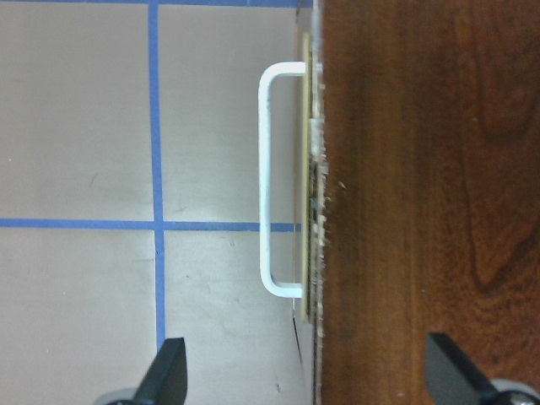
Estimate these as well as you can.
tool tip to the handle at [288, 290] along axis: 168 millimetres
